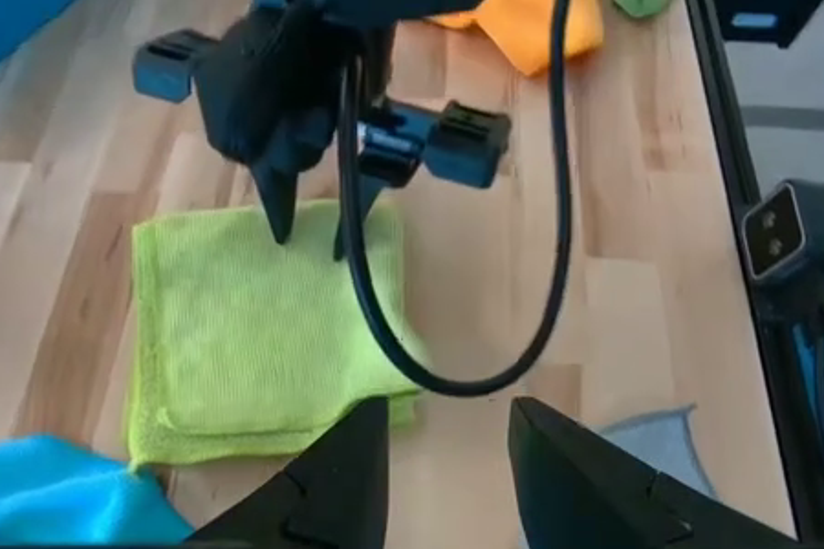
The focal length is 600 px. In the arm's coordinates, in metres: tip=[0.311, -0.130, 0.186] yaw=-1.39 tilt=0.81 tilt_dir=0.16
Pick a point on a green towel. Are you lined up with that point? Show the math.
Green towel: at (260, 363)
Going straight down, the gripper lands at: (419, 546)
Error right in the image ≈ -0.086 m
Error up in the image ≈ 0.093 m
Image right, in the arm's axes = (cos(yaw), sin(yaw)) = (cos(-1.39), sin(-1.39)) = (0.180, -0.984)
Image up, in the arm's axes = (-sin(yaw), cos(yaw)) = (0.984, 0.180)
Move = error right · image right + error up · image up = -0.086 · (0.180, -0.984) + 0.093 · (0.984, 0.180) = (0.076, 0.101) m
Goal = tip + move = (0.311, -0.130) + (0.076, 0.101) = (0.387, -0.029) m
Length of the move = √(0.076² + 0.101²) = 0.126 m
Lined up (within 0.02 m)? 0.126 ≥ 0.02, so no
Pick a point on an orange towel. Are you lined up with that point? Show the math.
Orange towel: at (504, 22)
Going straight down, the gripper lands at: (419, 546)
Error right in the image ≈ 0.061 m
Error up in the image ≈ 0.341 m
Image right, in the arm's axes = (cos(yaw), sin(yaw)) = (cos(-1.39), sin(-1.39)) = (0.180, -0.984)
Image up, in the arm's axes = (-sin(yaw), cos(yaw)) = (0.984, 0.180)
Move = error right · image right + error up · image up = 0.061 · (0.180, -0.984) + 0.341 · (0.984, 0.180) = (0.347, 0.001) m
Goal = tip + move = (0.311, -0.130) + (0.347, 0.001) = (0.658, -0.129) m
Length of the move = √(0.347² + 0.001²) = 0.347 m
Lined up (within 0.02 m)? 0.347 ≥ 0.02, so no
